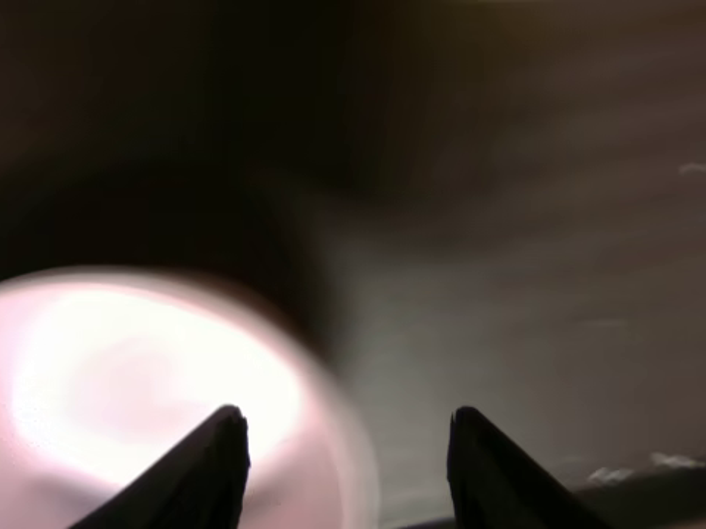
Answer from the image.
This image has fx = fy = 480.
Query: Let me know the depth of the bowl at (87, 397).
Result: Somewhere near 0.147 meters.
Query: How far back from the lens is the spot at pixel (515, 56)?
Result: Maybe 0.140 meters.
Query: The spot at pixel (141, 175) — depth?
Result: It's about 0.138 meters away.
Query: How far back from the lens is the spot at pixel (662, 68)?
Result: I'd say 0.145 meters.
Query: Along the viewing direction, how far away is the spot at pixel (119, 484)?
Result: 0.154 meters from the camera.
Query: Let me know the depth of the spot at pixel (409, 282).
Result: The depth is 0.153 meters.
